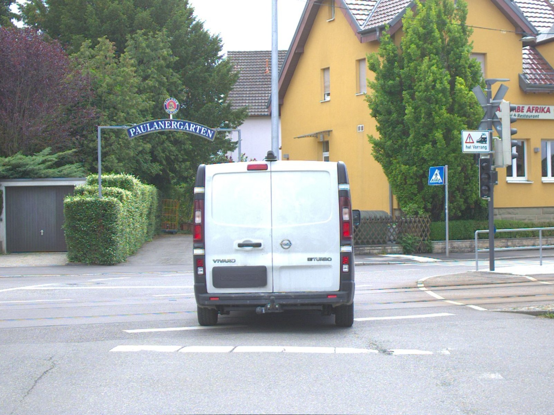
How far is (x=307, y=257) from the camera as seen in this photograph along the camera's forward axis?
13.0 meters

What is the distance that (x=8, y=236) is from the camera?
3995 cm

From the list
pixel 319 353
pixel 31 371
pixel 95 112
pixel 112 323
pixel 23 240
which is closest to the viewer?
pixel 31 371

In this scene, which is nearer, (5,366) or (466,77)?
(5,366)

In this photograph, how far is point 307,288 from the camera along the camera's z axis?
1297cm

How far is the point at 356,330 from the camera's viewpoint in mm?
13475

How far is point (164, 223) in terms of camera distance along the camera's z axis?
158 feet

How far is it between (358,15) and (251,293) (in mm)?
32268

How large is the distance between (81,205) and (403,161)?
12.1m

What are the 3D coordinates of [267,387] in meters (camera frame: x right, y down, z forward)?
(-0.08, 1.42, 9.40)

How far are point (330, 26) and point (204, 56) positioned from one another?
8.57 meters

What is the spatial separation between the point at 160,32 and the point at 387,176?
555 inches

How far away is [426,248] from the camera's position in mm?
39910

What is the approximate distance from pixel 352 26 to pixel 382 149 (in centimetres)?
522

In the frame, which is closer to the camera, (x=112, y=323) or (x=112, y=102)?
(x=112, y=323)

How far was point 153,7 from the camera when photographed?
52971 mm

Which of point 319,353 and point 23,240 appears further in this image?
point 23,240

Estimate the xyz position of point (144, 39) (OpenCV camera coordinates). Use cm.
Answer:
(-583, -731, 5193)

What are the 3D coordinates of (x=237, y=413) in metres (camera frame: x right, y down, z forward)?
(-0.28, 1.44, 8.31)

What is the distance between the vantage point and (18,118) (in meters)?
40.8

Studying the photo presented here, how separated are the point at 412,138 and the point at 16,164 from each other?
43.4ft

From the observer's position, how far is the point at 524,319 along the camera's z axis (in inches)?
609

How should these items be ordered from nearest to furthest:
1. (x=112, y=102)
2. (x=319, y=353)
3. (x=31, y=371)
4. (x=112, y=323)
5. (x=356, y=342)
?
(x=31, y=371) → (x=319, y=353) → (x=356, y=342) → (x=112, y=323) → (x=112, y=102)
